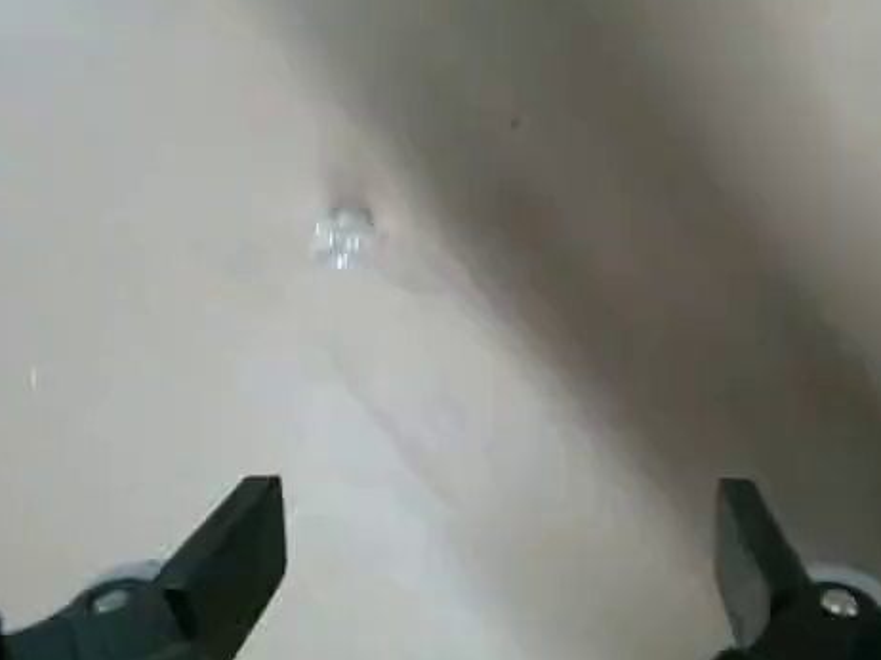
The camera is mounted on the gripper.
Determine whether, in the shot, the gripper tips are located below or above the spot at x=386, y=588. Above
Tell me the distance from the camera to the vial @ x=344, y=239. Roughly 46.4 cm
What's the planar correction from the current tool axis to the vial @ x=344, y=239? 12.3 cm to the left, 1.7 cm up
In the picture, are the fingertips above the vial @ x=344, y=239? No
